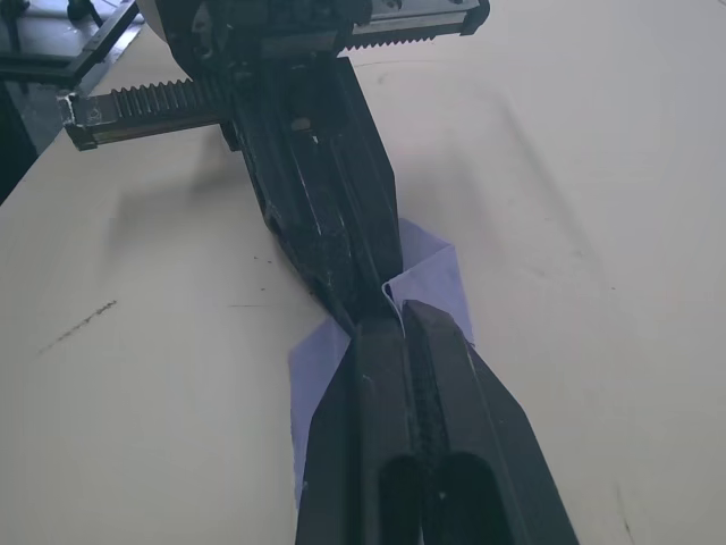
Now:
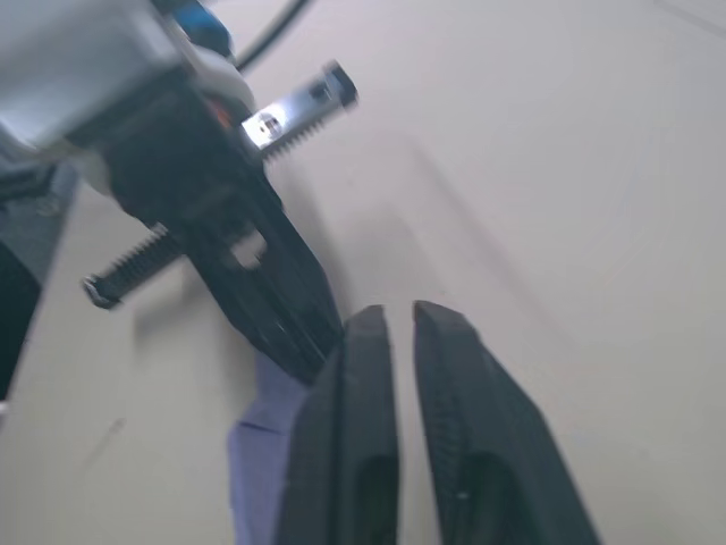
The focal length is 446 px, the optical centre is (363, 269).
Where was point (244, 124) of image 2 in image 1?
out of view
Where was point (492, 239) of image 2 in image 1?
[621, 239]
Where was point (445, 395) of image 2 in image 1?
on the gripper
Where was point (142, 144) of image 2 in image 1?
out of view
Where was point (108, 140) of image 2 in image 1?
out of view
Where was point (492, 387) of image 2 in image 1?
on the gripper
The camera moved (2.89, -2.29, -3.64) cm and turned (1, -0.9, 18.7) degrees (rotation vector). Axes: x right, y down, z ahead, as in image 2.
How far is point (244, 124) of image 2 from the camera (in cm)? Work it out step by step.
Match in image 1: out of view, so can't triangulate
Depth by eye ≈ 14.2 cm
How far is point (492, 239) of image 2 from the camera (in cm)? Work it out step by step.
Match in image 1: (621, 239)
Lens distortion: small
Without the rotation = (621, 239) rotated by (-1, 0.9, -18.7) degrees = (607, 164)
Shift in x = 607 - 492 = 115 px
Pixels from centre = 607 - 363 = 244 px
Depth = (focal length · move right - pixels from centre · move ahead) / shift = (446 · 2.89 - 244 · (-3.64)) / 115 = (1288.94 - (-888.16)) / 115 = 2177.1 / 115 = 18.9 cm
